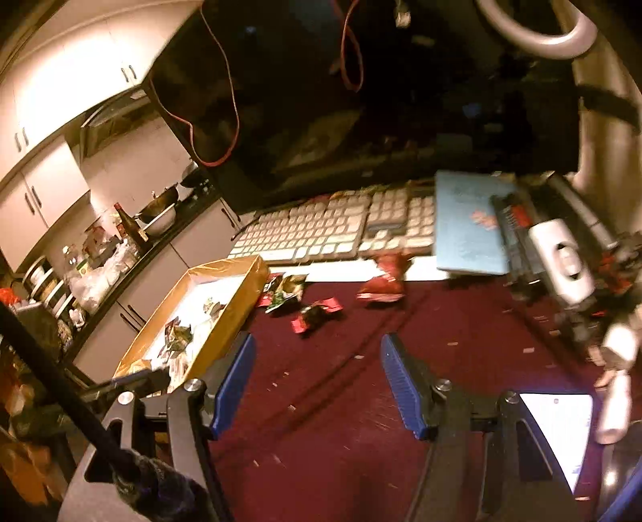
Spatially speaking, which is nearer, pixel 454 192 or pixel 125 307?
pixel 454 192

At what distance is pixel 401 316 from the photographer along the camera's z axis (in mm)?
241

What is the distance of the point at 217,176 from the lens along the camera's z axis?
49.9 centimetres

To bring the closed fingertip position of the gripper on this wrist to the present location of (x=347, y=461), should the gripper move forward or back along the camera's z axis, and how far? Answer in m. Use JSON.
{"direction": "forward", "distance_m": 0.023}

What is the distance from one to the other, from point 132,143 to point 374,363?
6.142ft

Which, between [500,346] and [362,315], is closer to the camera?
[500,346]

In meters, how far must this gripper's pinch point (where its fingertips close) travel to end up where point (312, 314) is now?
0.144

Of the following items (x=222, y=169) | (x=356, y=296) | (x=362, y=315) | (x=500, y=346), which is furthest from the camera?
(x=222, y=169)

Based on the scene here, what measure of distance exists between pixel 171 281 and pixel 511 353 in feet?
4.074

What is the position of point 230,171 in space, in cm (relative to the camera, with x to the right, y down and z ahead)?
(-18.9, -21.4, 47.5)

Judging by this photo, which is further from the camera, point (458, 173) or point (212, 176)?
point (212, 176)

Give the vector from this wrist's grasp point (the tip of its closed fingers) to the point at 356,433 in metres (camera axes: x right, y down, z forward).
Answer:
(0.030, 0.094, 0.040)

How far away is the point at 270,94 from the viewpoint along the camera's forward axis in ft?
1.000

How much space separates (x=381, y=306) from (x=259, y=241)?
0.281 meters

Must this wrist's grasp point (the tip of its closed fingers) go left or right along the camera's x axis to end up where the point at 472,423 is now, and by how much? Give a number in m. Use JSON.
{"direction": "right", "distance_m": 0.050}

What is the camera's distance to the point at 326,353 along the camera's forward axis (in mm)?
246

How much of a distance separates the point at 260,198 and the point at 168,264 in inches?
31.21

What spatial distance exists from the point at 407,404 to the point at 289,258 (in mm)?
322

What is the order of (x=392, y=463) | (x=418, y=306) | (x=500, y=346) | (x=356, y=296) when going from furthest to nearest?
(x=356, y=296) > (x=418, y=306) > (x=500, y=346) > (x=392, y=463)

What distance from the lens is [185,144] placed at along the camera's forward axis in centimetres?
44.5

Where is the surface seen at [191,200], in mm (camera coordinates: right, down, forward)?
(-763, -429, 1297)

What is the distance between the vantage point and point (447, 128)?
260 millimetres

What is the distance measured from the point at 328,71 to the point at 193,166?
137.9 cm

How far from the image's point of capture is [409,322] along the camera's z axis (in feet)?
0.758

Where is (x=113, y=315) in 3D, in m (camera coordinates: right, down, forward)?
(-0.903, 0.190, 0.797)

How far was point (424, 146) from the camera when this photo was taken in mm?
297

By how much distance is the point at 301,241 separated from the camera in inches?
15.43
